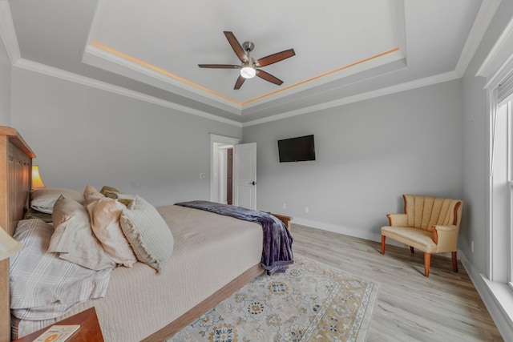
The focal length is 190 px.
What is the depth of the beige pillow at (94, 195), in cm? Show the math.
Edge pixels: (85, 204), (104, 195)
True size ≈ 19.0 cm
Apparent size = √((104 - 85)² + (204 - 195)²) = 21 px
Depth = focal length · true size / apparent size = 190 · 19.0 / 21 = 171.9 cm
